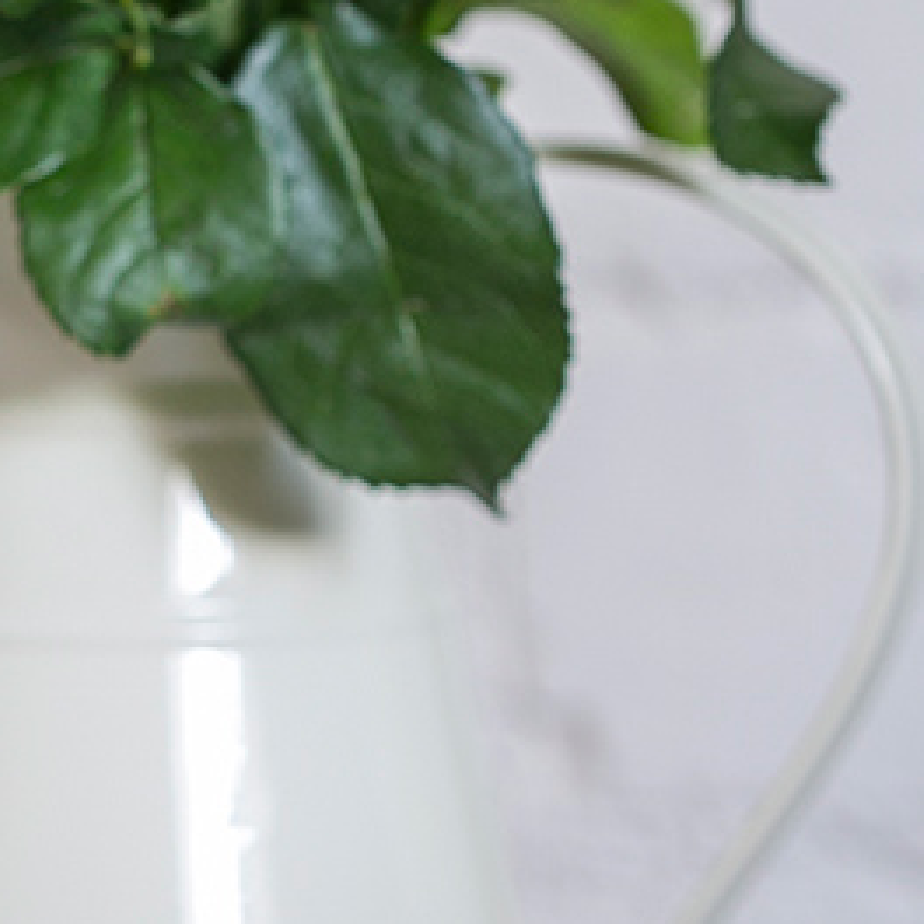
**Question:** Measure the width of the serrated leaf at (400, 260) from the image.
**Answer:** 42 mm

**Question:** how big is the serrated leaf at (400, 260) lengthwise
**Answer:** 64 mm

